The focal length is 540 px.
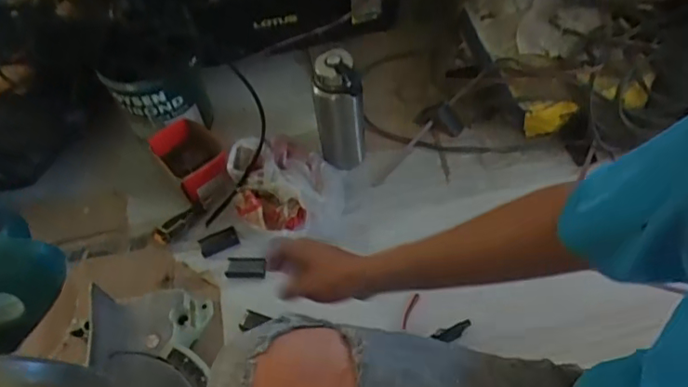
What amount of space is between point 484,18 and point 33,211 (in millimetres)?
1097

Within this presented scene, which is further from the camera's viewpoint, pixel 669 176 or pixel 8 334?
pixel 8 334

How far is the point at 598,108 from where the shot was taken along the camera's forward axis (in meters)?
1.097

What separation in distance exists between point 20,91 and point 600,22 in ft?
4.213

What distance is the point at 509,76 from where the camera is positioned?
110.2 cm

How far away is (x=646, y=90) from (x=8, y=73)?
1276mm

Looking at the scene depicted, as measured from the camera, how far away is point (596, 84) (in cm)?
109.1

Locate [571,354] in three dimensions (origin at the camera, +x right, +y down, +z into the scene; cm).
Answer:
(36.7, 26.0, 87.1)

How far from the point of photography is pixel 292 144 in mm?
1063

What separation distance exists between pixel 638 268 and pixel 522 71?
0.775 m

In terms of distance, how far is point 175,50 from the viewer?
1.103 metres

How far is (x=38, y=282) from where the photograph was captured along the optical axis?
0.447 m

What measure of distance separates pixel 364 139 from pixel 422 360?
68.2 cm

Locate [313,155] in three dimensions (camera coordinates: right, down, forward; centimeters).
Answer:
(-5.9, -7.3, 105.0)

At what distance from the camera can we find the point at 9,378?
1.450ft

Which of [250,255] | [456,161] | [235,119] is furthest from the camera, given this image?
[235,119]

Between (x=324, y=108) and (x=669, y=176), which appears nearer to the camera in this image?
(x=669, y=176)

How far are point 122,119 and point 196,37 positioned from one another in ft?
0.727

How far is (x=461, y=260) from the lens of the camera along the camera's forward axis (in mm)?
541

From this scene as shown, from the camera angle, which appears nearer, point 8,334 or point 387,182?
point 8,334

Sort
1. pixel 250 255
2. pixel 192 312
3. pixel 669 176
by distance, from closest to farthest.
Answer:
pixel 669 176 → pixel 192 312 → pixel 250 255

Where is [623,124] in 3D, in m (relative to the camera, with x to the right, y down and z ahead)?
(0.575, -0.143, 1.110)

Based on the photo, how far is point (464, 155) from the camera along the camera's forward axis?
1105 mm
